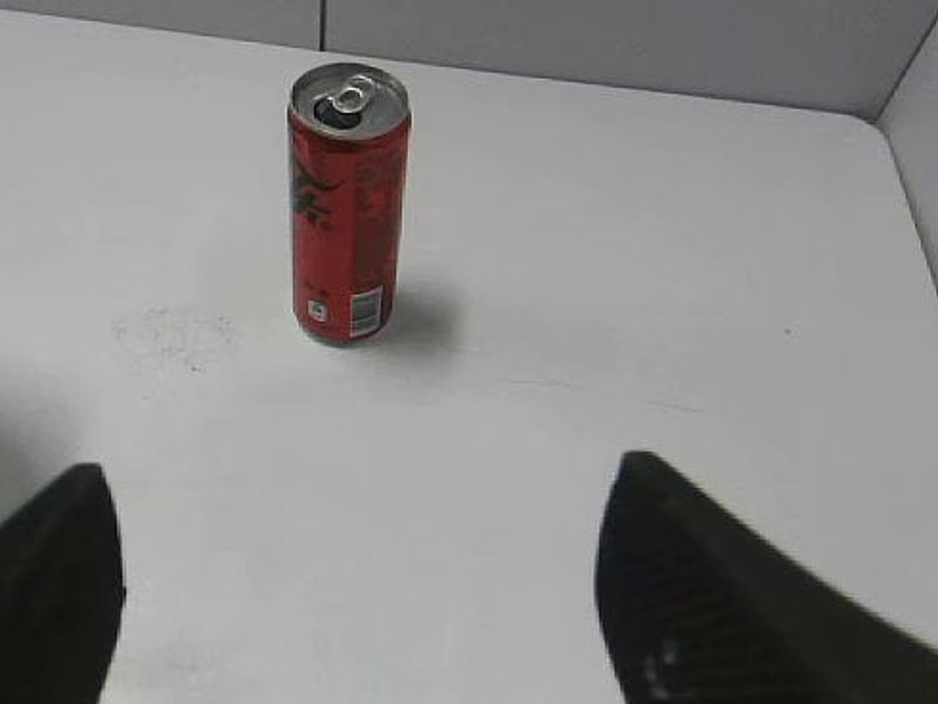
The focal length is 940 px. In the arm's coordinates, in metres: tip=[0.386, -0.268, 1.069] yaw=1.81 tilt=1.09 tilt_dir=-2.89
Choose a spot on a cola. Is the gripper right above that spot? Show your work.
Cola: pixel (347, 207)
Where the gripper would land: below the image
Offset right in the image ≈ -0.006 m
Offset up in the image ≈ 0.254 m
Image right, in the arm's axes = (cos(yaw), sin(yaw)) = (cos(1.81), sin(1.81)) = (-0.237, 0.972)
Image up, in the arm's axes = (-sin(yaw), cos(yaw)) = (-0.972, -0.237)
Move = offset right × image right + offset up × image up = -0.006 × (-0.237, 0.972) + 0.254 × (-0.972, -0.237) = (-0.245, -0.066) m
Target = tip + move = (0.386, -0.268) + (-0.245, -0.066) = (0.141, -0.334) m
Length of the move = √((-0.245)² + (-0.066)²) = 0.254 m
Lined up (within 0.02 m)? 0.254 ≥ 0.02, so no
